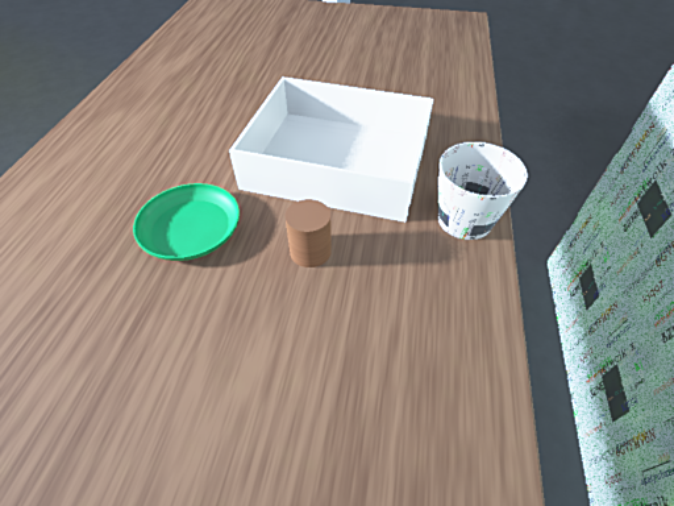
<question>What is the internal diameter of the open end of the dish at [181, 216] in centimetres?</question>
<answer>9.0 cm</answer>
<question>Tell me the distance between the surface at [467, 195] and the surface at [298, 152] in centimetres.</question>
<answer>20.2 cm</answer>
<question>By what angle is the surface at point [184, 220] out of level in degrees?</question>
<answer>0°</answer>
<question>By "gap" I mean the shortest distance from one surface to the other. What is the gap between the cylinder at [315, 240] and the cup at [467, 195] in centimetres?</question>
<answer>9.7 cm</answer>
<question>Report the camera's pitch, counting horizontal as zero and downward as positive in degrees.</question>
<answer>51°</answer>
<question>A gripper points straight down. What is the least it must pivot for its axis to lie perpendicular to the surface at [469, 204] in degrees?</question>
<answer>81°</answer>
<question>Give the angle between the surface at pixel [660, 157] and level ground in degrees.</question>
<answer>90°</answer>
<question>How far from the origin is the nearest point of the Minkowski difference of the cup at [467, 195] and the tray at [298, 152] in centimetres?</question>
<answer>2.0 cm</answer>
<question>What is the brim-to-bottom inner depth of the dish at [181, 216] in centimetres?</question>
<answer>1.2 cm</answer>
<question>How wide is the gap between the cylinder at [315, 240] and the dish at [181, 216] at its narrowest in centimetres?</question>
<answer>5.1 cm</answer>
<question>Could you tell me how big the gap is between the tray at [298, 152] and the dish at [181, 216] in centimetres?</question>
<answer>1.9 cm</answer>
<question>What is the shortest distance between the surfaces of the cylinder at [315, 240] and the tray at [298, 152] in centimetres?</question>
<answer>4.0 cm</answer>
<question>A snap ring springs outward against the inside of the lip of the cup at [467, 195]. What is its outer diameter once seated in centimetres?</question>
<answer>6.8 cm</answer>
